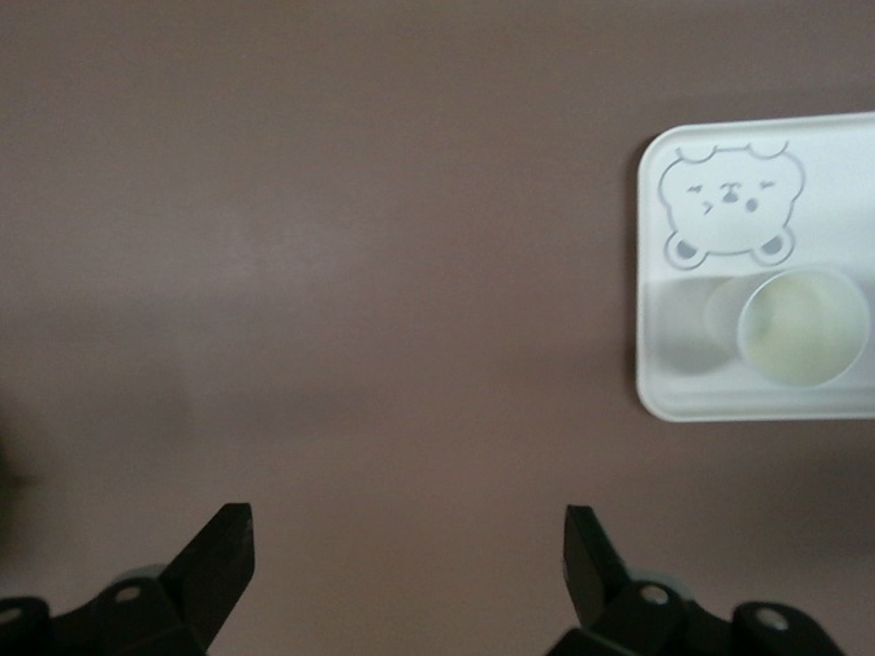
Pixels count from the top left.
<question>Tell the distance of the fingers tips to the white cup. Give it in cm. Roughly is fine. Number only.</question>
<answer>38</answer>
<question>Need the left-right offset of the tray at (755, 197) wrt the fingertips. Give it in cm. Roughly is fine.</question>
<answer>right 24</answer>
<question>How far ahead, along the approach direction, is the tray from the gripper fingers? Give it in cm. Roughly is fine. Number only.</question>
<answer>24</answer>
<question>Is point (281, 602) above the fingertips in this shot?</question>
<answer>no</answer>
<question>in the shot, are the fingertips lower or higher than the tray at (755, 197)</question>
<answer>lower</answer>
